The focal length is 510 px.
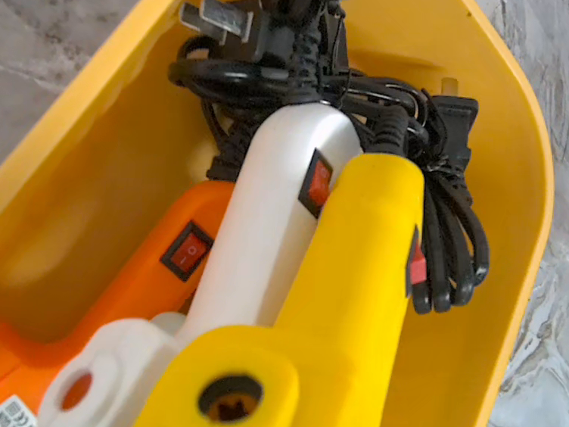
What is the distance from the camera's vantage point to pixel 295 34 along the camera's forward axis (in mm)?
145

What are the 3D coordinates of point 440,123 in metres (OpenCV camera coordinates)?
(0.050, -0.026, 0.163)

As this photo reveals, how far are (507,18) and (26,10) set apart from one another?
0.891 feet

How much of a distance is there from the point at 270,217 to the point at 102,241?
0.086 metres

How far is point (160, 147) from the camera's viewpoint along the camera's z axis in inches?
7.39

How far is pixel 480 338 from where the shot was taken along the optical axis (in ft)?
0.632

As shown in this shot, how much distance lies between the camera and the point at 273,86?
0.145 metres

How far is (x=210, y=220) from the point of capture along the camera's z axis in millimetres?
151

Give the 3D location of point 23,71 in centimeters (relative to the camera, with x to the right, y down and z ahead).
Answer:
(-8.8, -4.4, 17.0)

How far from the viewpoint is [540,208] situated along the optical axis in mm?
206

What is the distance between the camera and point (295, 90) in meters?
0.144

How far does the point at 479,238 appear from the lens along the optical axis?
157 mm

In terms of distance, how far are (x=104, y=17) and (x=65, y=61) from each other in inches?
0.88

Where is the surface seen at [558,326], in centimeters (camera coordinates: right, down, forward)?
(17.0, 6.6, 31.8)

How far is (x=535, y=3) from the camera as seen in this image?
33.3cm

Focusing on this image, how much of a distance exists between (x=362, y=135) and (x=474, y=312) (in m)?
0.092
